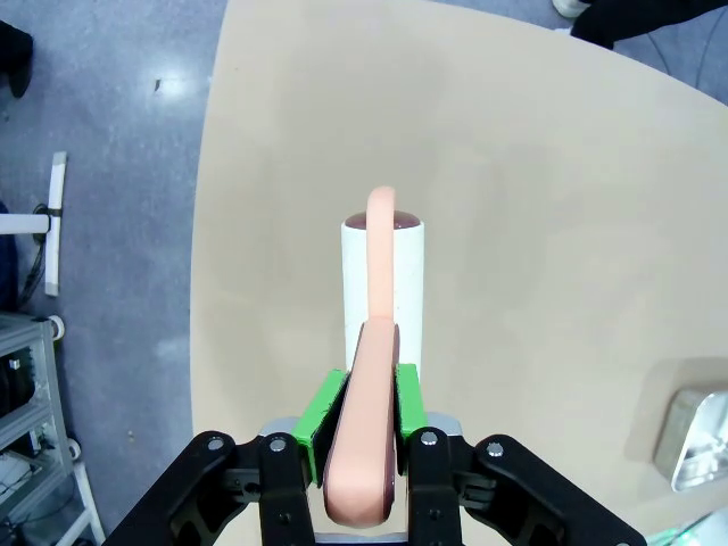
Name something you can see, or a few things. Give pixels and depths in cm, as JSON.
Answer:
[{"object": "lint roller", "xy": [382, 284], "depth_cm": 18.7}]

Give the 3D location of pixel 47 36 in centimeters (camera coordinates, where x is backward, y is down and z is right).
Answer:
(-100.4, -89.5, -116.6)

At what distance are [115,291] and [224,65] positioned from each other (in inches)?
41.08

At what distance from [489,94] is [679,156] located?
0.790 ft

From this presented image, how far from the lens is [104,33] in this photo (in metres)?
1.021

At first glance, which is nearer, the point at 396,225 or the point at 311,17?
the point at 396,225

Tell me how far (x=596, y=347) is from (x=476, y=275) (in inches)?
6.04

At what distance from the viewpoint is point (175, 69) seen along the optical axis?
1057 mm

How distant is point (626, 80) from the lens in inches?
13.35

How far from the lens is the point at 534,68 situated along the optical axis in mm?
335

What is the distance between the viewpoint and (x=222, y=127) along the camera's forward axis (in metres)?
0.329

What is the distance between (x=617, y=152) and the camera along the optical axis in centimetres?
34.7

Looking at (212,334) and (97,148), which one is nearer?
(212,334)

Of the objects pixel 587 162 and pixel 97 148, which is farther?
pixel 97 148

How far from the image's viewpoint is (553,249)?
0.353 metres

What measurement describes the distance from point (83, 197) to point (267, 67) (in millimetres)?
1100

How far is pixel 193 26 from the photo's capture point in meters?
1.043

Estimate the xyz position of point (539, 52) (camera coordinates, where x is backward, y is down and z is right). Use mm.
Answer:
(-333, -219, 171)
